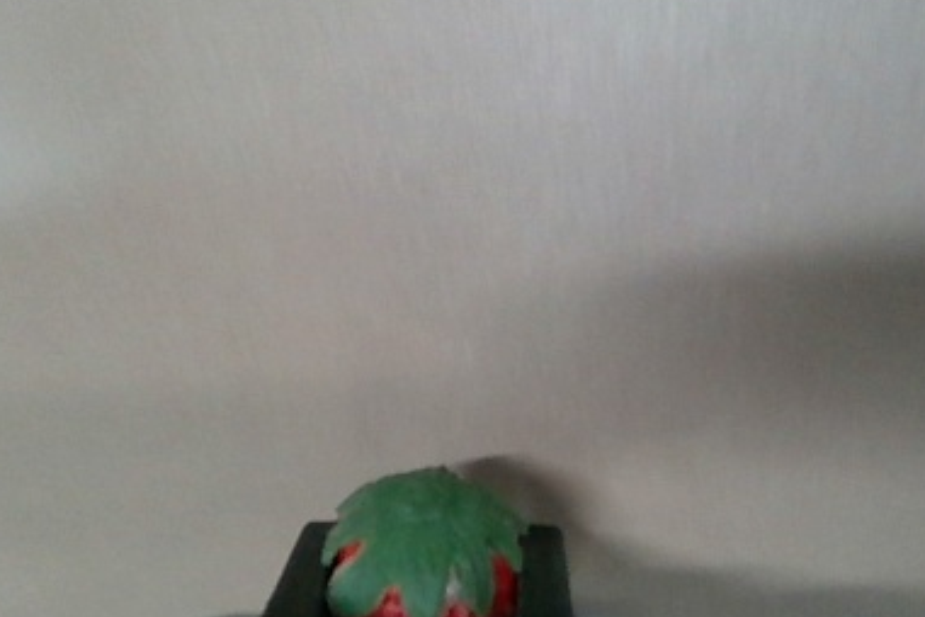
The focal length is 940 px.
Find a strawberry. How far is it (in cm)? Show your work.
Location: (421, 552)
Opposite edges: (332, 568), (518, 583)
Size in the image = sqrt((518 - 332)**2 + (583 - 568)**2) = 187 px
Real size ~ 2.7 cm
Distance = focal length * real size / size in the image = 940 * 2.7 / 187 = 13.6 cm
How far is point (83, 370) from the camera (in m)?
0.20
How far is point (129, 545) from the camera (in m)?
0.20
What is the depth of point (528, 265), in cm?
15.8
